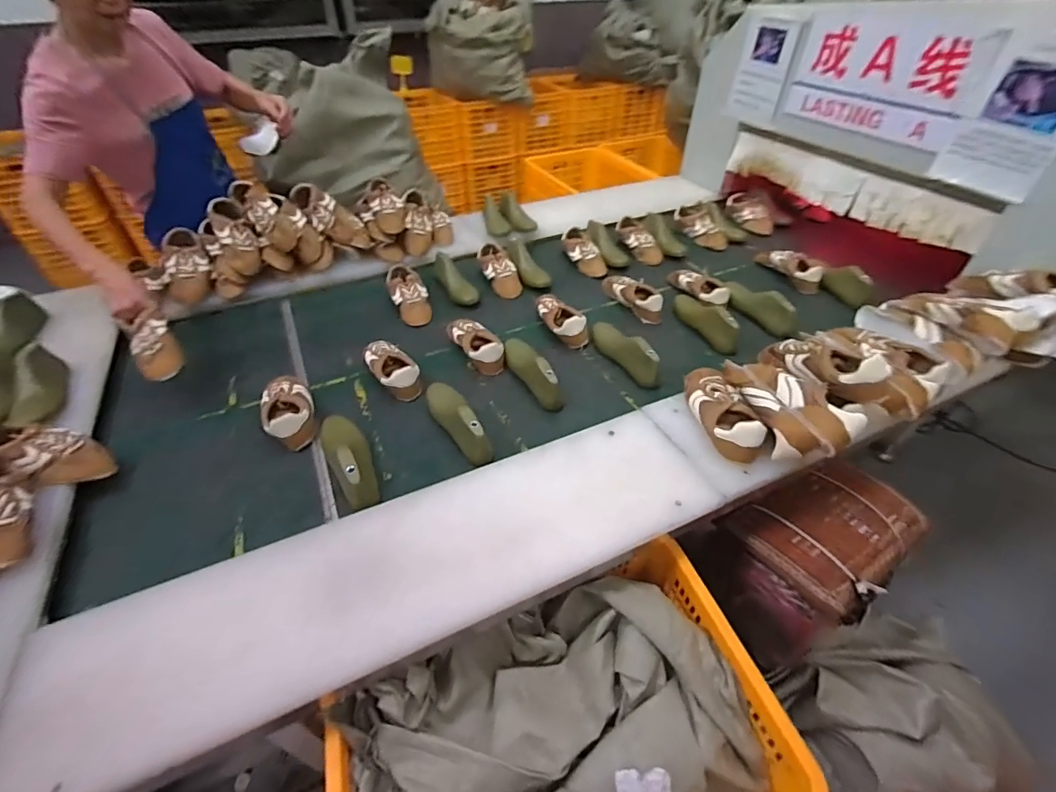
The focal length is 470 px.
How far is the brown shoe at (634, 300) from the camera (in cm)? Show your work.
Edge pixels: (604, 279), (660, 322)
Actual size across the view ≈ 19.6 cm
Size in the image = √((660 - 604)² + (322 - 279)²) = 71 px
Distance = focal length × actual size / size in the image = 470 × 19.6 / 71 = 129.7 cm
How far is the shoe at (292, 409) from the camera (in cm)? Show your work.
Edge pixels: (290, 376), (290, 450)
Actual size across the view ≈ 15.3 cm
Size in the image = 450 - 376 = 74 px
Distance = focal length × actual size / size in the image = 470 × 15.3 / 74 = 97.2 cm
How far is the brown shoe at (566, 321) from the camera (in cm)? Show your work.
Edge pixels: (536, 298), (589, 342)
Actual size across the view ≈ 17.6 cm
Size in the image = √((589 - 536)² + (342 - 298)²) = 69 px
Distance = focal length × actual size / size in the image = 470 × 17.6 / 69 = 119.9 cm
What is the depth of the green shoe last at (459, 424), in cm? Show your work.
Edge pixels: (431, 383), (488, 463)
Actual size across the view ≈ 19.6 cm
Size in the image = √((488 - 431)² + (463 - 383)²) = 98 px
Distance = focal length × actual size / size in the image = 470 × 19.6 / 98 = 94.0 cm
